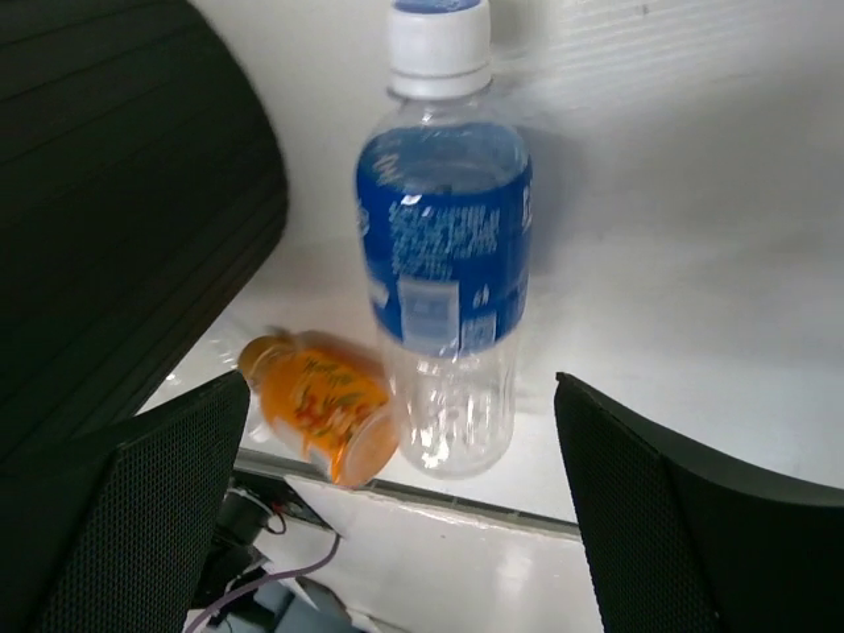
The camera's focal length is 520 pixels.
Relative to the end effector, the orange bottle falls on the left.
Measured from the camera, the orange bottle is 0.303 m away.
